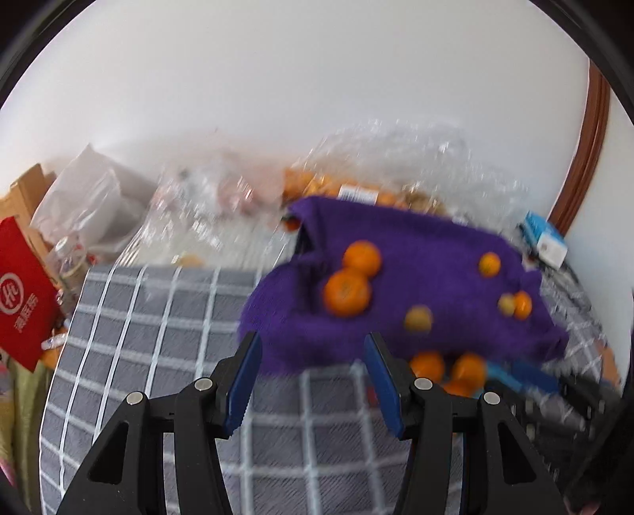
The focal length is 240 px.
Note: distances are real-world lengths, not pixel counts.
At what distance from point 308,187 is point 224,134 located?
19.1cm

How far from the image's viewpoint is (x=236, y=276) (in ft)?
0.766

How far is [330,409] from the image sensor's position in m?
0.158

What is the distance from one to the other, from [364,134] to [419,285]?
0.240 metres

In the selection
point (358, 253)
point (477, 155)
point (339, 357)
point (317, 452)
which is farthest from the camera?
point (477, 155)

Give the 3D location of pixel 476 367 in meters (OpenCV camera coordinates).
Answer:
(0.136, 0.079, 0.160)

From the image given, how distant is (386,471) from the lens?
0.401ft

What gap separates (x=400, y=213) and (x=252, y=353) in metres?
0.286

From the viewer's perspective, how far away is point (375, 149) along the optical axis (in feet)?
1.142

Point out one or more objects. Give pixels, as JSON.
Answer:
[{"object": "carton", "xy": [24, 285]}]

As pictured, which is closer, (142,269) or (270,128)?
(142,269)

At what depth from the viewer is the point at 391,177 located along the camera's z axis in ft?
1.218

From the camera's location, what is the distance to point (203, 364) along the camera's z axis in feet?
0.558

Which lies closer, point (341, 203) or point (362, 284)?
point (362, 284)

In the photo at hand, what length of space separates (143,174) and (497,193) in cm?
71.7

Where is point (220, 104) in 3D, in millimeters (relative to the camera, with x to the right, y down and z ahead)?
(-160, -289, 319)

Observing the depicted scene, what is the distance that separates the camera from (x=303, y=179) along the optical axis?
1.145 ft

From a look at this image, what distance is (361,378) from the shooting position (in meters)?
0.177
